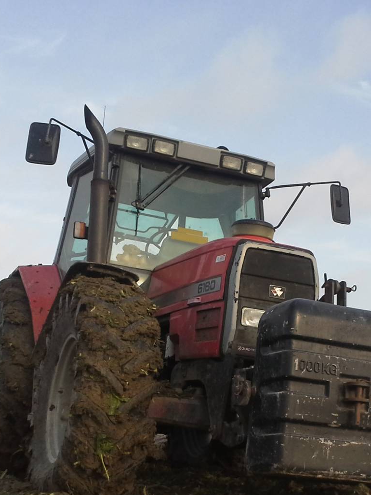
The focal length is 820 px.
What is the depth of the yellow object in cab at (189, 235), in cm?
646.9
